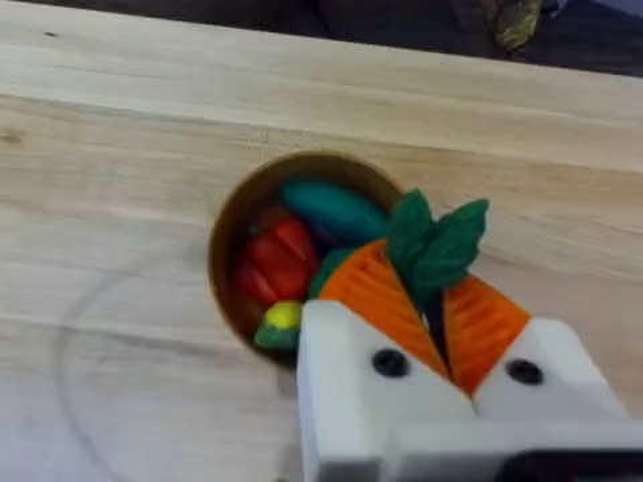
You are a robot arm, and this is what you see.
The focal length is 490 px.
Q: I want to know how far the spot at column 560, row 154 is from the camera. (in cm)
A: Looks like 43.3 centimetres.
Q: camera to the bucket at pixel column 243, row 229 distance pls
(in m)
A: Around 0.341 metres.
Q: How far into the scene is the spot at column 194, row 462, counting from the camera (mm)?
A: I'd estimate 359 millimetres.
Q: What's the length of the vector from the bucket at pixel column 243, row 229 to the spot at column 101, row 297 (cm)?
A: Somewhere around 13.6 centimetres.
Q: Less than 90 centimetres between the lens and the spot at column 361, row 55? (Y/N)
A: Y
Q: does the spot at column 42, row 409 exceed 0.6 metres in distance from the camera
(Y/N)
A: N
